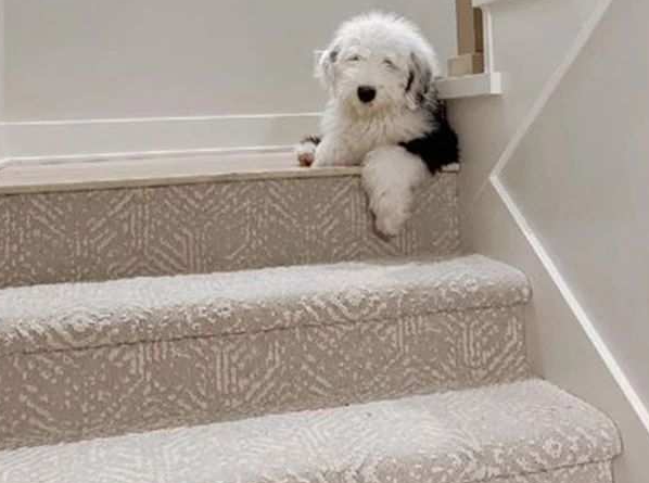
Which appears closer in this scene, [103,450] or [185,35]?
[103,450]

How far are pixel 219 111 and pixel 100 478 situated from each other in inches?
93.2

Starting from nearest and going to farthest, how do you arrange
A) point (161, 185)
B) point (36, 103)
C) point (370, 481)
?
point (370, 481)
point (161, 185)
point (36, 103)

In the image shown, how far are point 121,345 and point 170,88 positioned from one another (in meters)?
2.11

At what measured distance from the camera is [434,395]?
1.50 metres

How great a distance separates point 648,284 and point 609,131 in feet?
0.92

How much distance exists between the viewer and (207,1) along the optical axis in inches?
130

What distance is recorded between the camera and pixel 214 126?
3.31 m

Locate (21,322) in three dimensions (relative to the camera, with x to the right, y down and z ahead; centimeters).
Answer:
(-53, 14, 133)

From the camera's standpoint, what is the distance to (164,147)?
10.6ft

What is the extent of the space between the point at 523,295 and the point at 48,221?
105 cm

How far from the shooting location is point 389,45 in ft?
6.40

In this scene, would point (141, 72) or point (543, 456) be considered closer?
point (543, 456)

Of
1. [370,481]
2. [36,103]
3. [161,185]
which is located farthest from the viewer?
[36,103]

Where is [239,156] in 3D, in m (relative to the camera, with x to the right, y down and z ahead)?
(-0.33, -0.33, 2.94)

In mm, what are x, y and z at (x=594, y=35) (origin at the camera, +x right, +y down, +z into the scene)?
(494, -378, 1357)

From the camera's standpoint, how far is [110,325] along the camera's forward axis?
1362mm

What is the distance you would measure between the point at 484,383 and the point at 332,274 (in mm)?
391

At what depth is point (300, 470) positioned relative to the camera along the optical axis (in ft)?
3.87

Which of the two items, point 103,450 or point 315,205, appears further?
point 315,205

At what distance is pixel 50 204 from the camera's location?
5.50 feet

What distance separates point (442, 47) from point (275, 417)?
6.05 feet

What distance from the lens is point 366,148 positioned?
1.96 m
